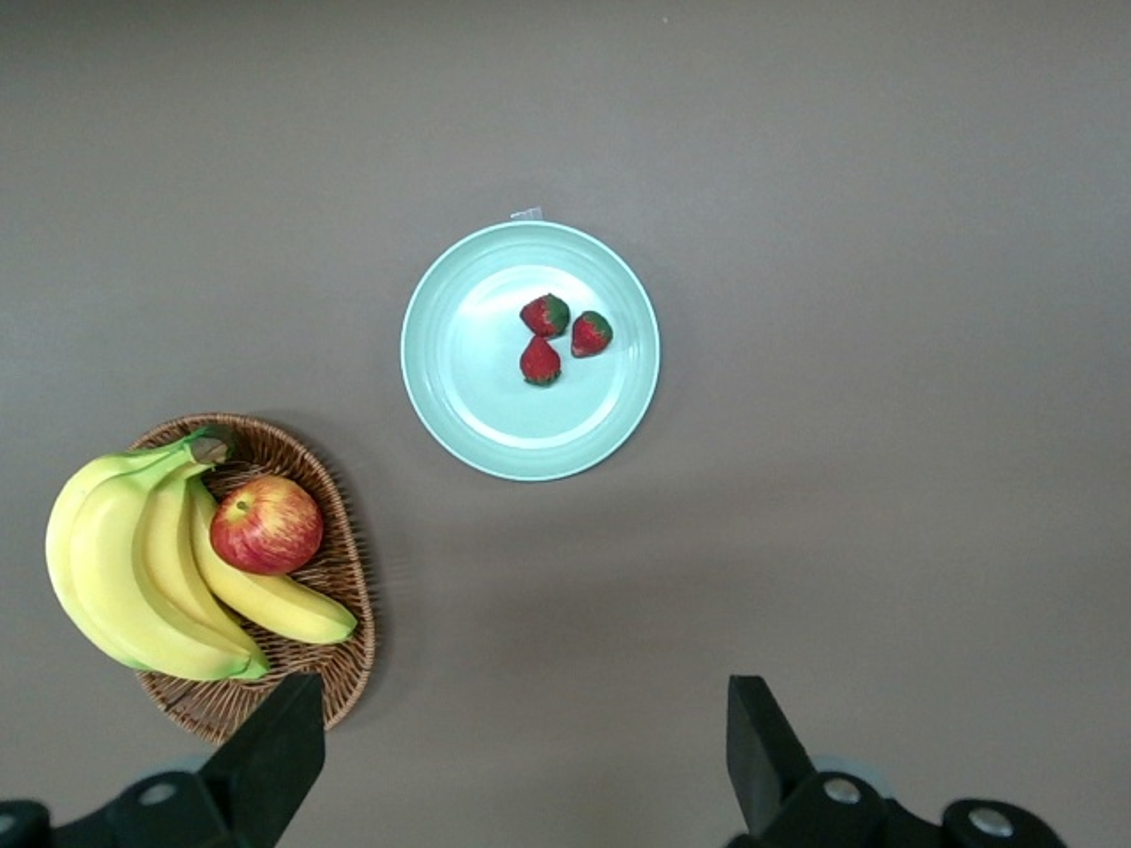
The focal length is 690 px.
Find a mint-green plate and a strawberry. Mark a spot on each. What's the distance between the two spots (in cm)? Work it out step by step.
Mint-green plate: at (513, 428), depth ≈ 54.6 cm
Strawberry: at (548, 313), depth ≈ 51.0 cm
Offset across the image ≈ 9.0 cm
Depth offset = 54.6 - 51.0 = 3.6 cm
Total distance = √(offset across the image² + depth offset²) = √(9.0² + 3.6²) = 9.7 cm
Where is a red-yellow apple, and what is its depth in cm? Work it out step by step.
Position in the image: (265, 529)
Edges: (266, 476), (266, 573)
Apparent size = 573 - 476 = 97 px
Actual size ≈ 7.3 cm
Distance = focal length · actual size / apparent size = 690 · 7.3 / 97 = 51.9 cm
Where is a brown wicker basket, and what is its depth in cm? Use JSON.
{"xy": [209, 711], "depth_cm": 56.5}
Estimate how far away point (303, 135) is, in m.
0.533
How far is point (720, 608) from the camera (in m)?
0.565
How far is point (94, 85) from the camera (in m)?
0.534
